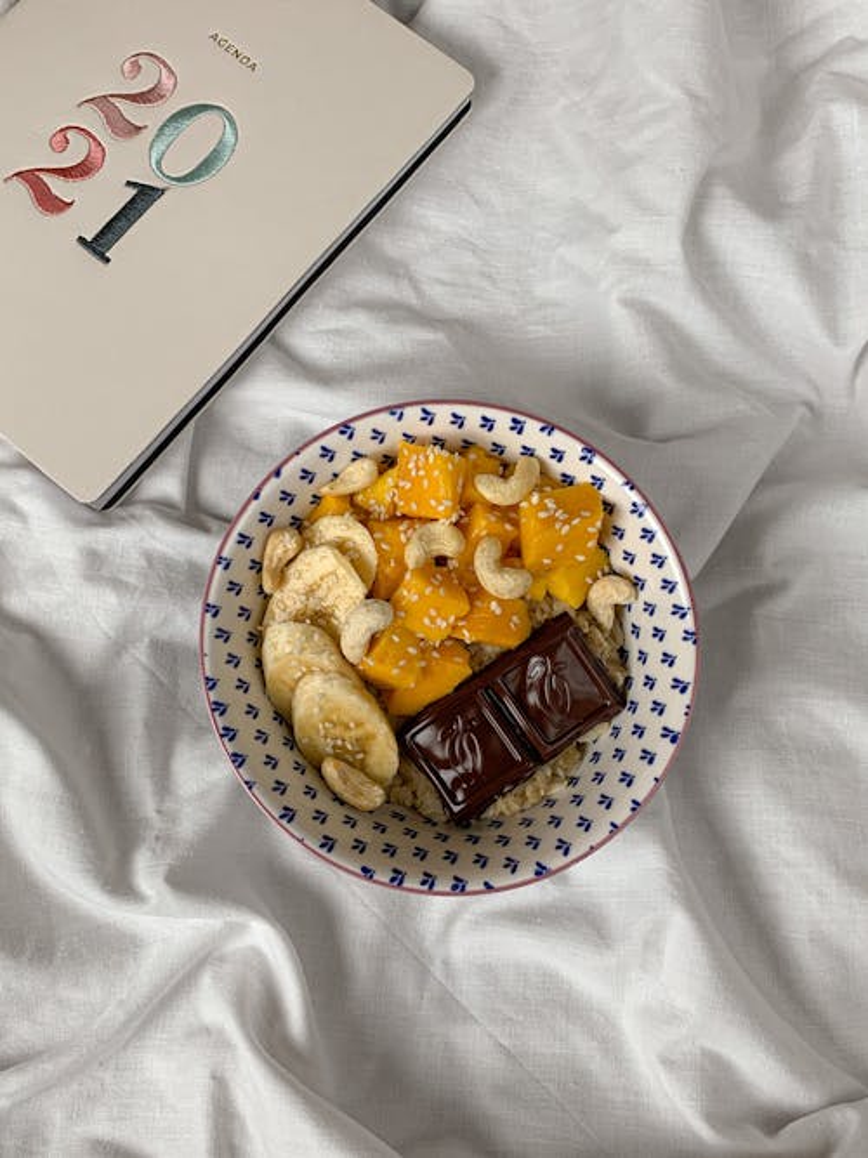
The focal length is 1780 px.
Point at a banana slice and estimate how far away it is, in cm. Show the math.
Pixel: (342, 726)
Opposite edges: (297, 684), (394, 771)
Span in the image = sqrt((394 - 297)**2 + (771 - 684)**2) = 130 px
True span ~ 3.8 cm
Depth = focal length * true span / span in the image = 1780 * 3.8 / 130 = 52.0 cm
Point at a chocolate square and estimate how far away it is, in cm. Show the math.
Pixel: (511, 717)
Opposite edges: (429, 778), (594, 657)
Span in the image = sqrt((594 - 429)**2 + (778 - 657)**2) = 205 px
True span ~ 6.0 cm
Depth = focal length * true span / span in the image = 1780 * 6.0 / 205 = 52.1 cm
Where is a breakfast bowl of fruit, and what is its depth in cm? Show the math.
Pixel: (450, 648)
Opposite edges: (231, 523), (665, 769)
Span in the image = sqrt((665 - 231)**2 + (769 - 523)**2) = 499 px
True span ~ 14.8 cm
Depth = focal length * true span / span in the image = 1780 * 14.8 / 499 = 52.8 cm
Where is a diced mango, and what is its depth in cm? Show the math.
Pixel: (559, 525)
Opposite edges: (523, 559), (596, 490)
Span in the image = sqrt((596 - 523)**2 + (559 - 490)**2) = 100 px
True span ~ 3.0 cm
Depth = focal length * true span / span in the image = 1780 * 3.0 / 100 = 53.4 cm
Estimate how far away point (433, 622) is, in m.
0.524
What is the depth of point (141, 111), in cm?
58.6
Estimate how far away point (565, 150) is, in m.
0.603
